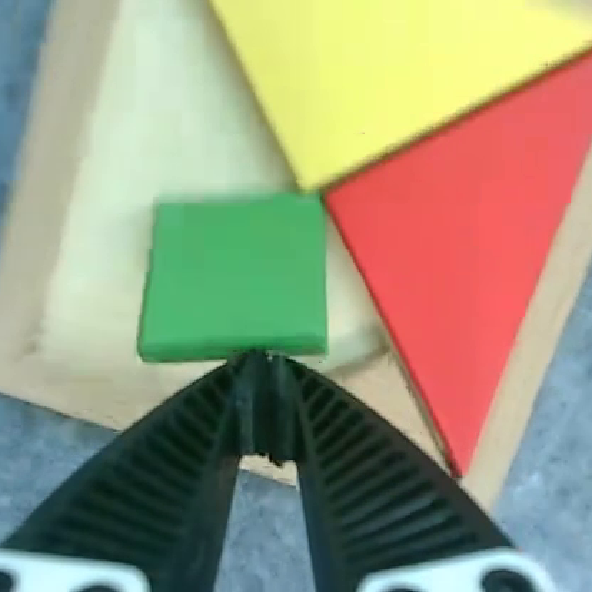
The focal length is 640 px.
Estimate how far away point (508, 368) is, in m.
0.141
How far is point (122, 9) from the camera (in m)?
0.136
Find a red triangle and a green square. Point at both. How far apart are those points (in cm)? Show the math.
Red triangle: at (466, 262), depth ≈ 13.7 cm
Green square: at (238, 278), depth ≈ 12.7 cm
Gap in the image plane ≈ 4.8 cm
Depth gap = 13.7 - 12.7 = 1.0 cm
Total distance = sqrt(gap in the image plane^2 + depth gap^2) = sqrt(4.8^2 + 1.0^2) = 4.9 cm
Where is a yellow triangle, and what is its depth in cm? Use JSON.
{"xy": [369, 47], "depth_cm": 13.1}
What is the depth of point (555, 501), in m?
0.154
